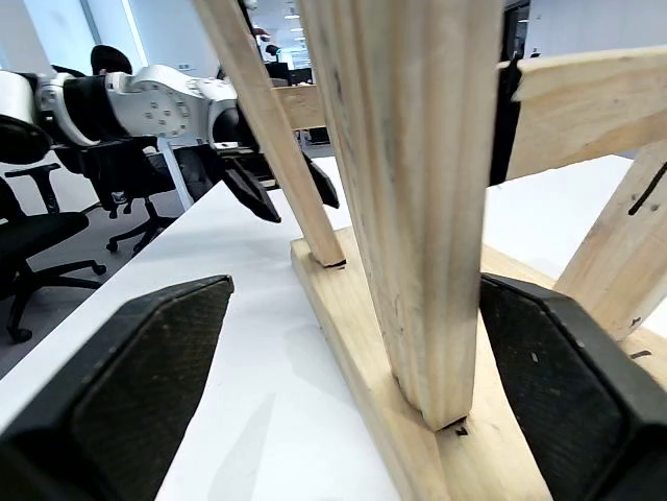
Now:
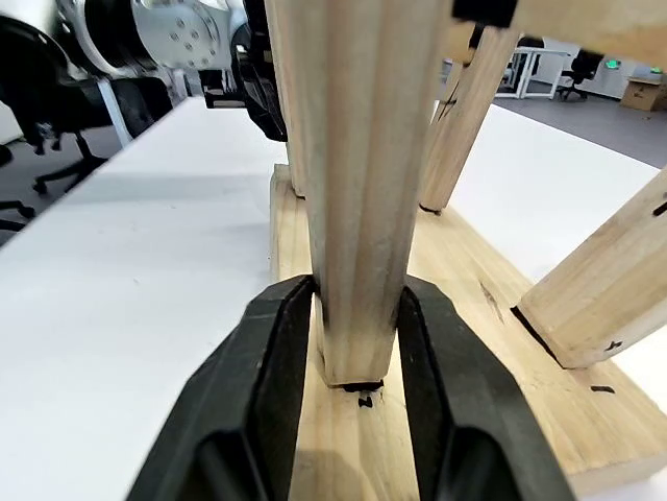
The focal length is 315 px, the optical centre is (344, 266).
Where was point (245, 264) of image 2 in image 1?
[288, 358]
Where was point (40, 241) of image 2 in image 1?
[79, 333]
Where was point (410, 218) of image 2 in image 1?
moved
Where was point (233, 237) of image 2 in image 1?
[276, 319]
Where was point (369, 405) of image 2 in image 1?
moved
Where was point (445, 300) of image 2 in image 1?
on the gripper
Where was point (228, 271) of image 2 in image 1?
[269, 369]
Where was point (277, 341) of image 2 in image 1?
on the gripper
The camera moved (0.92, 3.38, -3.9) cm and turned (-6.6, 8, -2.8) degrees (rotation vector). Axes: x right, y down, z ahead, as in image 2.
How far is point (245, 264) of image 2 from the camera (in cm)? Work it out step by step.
Match in image 1: (288, 358)
Lens distortion: small
Corrected for the turn = (288, 358) rotated by (6.6, -8, 2.8) degrees = (240, 318)
Shift in y = 318 − 264 = 54 px
Pixels from centre = 318 − 266 = 52 px
Depth = (focal length × move down − pixels from centre × move ahead) / shift = (315 × 3.38 − 52 × (-3.9)) / 54 = (1064.7 − (-202.8)) / 54 = 1267.5 / 54 = 23.5 cm
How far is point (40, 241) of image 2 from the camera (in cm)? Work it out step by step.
Match in image 1: (79, 333)
Lens distortion: small
Corrected for the turn = (79, 333) rotated by (6.6, -8, 2.8) degrees = (-4, 287)
Shift in y = 287 − 241 = 46 px
Pixels from centre = 287 − 266 = 21 px
Depth = (focal length × move down − pixels from centre × move ahead) / shift = (315 × 3.38 − 21 × (-3.9)) / 46 = (1064.7 − (-81.9)) / 46 = 1146.6 / 46 = 24.9 cm
